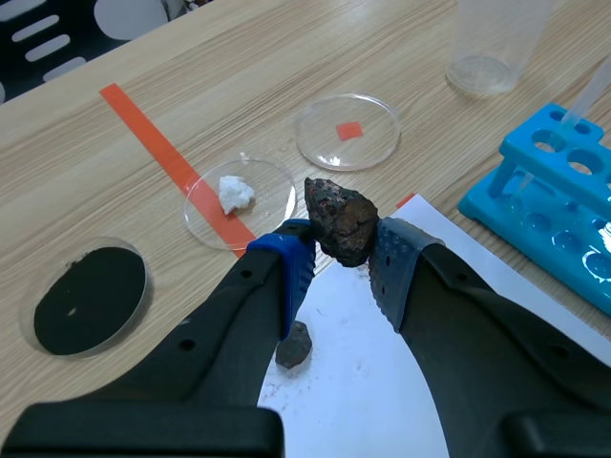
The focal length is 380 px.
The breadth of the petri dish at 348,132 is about 9.2 cm.
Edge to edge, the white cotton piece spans 2.5 cm.
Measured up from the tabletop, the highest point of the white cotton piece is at 1.7 cm.
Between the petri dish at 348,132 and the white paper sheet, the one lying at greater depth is the petri dish.
